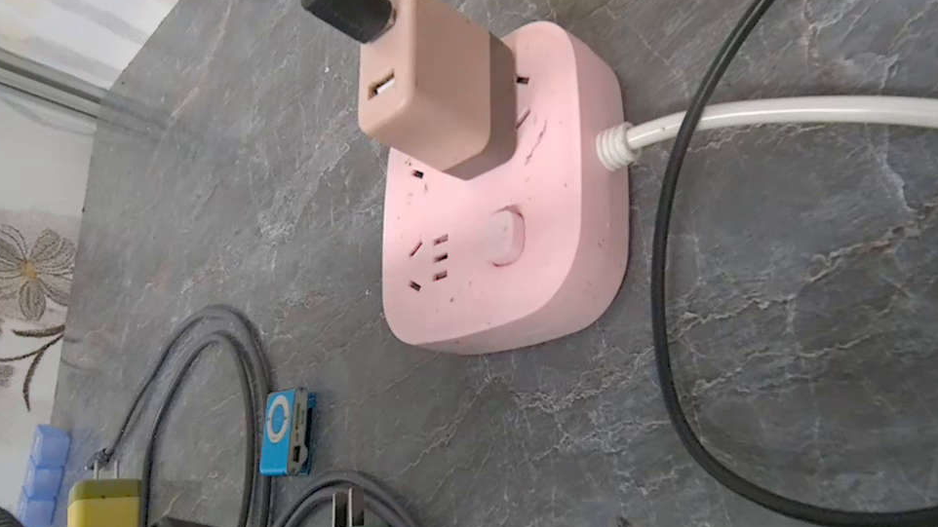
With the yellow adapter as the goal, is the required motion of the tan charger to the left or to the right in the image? Left
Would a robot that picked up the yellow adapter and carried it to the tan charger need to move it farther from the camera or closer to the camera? Closer
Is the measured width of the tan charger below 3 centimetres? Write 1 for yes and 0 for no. 0
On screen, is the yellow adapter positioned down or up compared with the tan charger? Down
